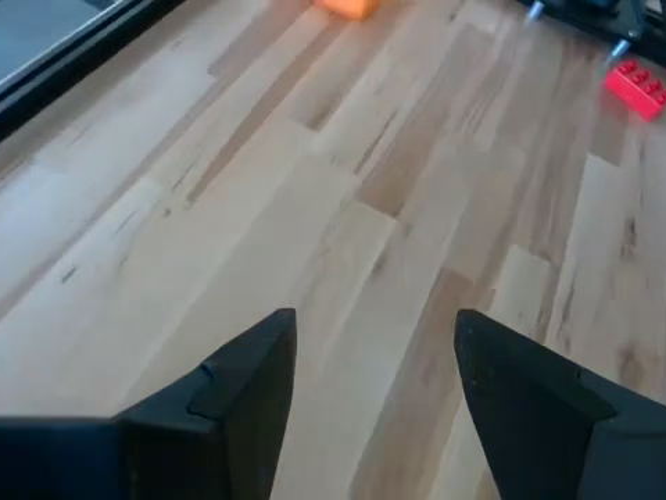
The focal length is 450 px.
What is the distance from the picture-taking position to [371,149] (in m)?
0.37

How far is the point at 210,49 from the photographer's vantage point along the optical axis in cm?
40.2

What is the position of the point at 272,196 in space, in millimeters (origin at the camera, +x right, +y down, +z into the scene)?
(-45, -39, 335)

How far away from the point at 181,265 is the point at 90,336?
67 mm

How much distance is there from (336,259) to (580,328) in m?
0.18

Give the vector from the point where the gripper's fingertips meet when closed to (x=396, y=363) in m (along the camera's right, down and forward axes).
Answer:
(0.028, 0.053, 0.178)

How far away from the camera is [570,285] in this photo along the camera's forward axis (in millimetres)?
338

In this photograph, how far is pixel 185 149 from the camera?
0.34 metres

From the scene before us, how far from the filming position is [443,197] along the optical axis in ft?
1.18

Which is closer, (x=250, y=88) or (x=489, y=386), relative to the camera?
(x=489, y=386)

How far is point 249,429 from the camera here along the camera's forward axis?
67 millimetres

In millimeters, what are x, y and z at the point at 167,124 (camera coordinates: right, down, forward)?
(-129, -98, 353)

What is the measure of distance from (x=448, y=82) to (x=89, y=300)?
0.36 meters

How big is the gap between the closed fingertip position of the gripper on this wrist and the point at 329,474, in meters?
0.18

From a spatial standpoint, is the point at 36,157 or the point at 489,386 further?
the point at 36,157

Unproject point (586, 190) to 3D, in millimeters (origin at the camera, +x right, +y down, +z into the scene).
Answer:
(224, -52, 391)

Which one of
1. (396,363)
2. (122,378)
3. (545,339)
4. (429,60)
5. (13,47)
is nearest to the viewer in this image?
(122,378)

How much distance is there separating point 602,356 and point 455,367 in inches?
4.47

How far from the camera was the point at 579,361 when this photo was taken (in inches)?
12.11

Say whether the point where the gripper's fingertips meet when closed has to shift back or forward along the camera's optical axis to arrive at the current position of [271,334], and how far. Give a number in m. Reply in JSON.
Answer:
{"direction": "back", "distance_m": 0.020}

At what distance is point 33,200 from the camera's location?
0.30m

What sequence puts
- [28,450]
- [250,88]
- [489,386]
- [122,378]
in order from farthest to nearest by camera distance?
[250,88] → [122,378] → [489,386] → [28,450]

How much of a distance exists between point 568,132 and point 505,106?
0.213 ft

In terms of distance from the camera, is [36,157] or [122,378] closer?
[122,378]

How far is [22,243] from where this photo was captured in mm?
287

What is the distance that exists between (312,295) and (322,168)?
109 millimetres

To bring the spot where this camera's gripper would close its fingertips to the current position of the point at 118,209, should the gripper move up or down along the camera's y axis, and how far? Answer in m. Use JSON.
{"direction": "up", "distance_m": 0.048}
